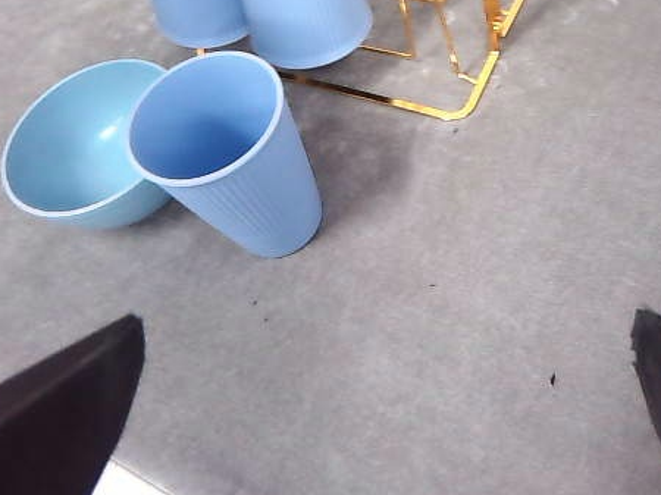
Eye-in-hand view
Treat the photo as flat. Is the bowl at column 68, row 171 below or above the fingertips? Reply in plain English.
In the photo, the bowl at column 68, row 171 is above the fingertips.
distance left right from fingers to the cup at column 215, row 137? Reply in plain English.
The lateral shift required before the jaws line up with the cup at column 215, row 137 is 4 inches left.
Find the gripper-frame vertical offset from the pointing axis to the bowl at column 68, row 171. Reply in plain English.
The gripper's vertical error to the bowl at column 68, row 171, expressed in its own frame, is 3 inches down.
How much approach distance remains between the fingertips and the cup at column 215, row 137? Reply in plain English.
Looking down the gripper's axis, the fingertips are behind the cup at column 215, row 137 by 10 inches.
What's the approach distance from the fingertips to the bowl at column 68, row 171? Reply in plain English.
The remaining forward travel before the fingers are even with the bowl is 12 inches.
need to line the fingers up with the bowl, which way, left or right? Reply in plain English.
To bring the tool in line with the bowl, nudge it left.
